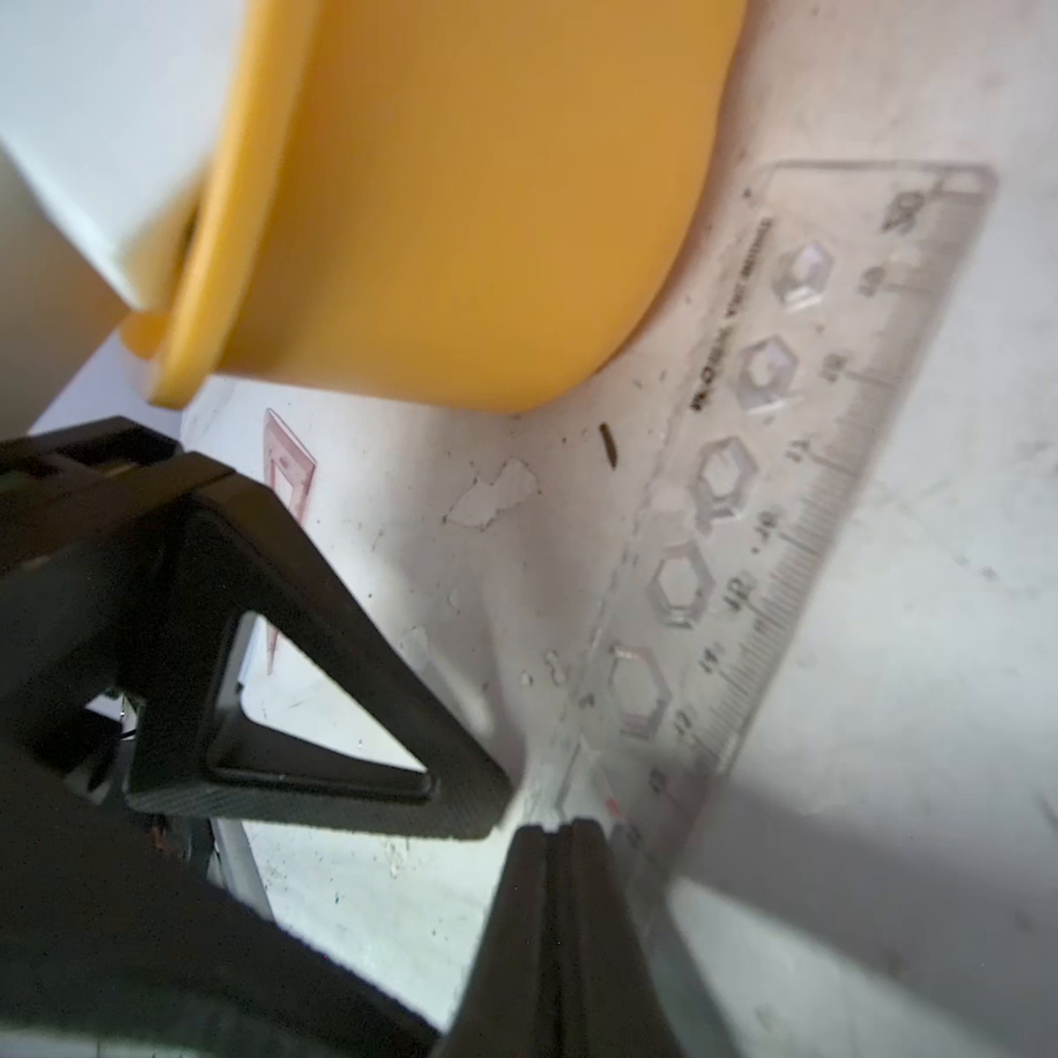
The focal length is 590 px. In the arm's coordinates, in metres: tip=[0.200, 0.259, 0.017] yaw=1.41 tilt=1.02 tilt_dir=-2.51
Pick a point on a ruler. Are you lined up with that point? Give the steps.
Ruler: at (830, 299)
Where the gripper would land if it went straight down: (557, 857)
Error right in the picture ~ 0.046 m
Error up in the picture ~ 0.073 m
Picture right, in the arm's axes = (cos(yaw), sin(yaw)) = (cos(1.41), sin(1.41)) = (0.160, 0.987)
Picture up, in the arm's axes = (-sin(yaw), cos(yaw)) = (-0.987, 0.160)
Move = error right * picture right + error up * picture up = 0.046 * (0.160, 0.987) + 0.073 * (-0.987, 0.160) = (-0.065, 0.057) m
Target = tip + move = (0.200, 0.259) + (-0.065, 0.057) = (0.135, 0.316) m
Distance to move = sqrt((-0.065)**2 + 0.057**2) = 0.086 m
Lined up (within 0.02 m)? 0.086 >= 0.02, so no
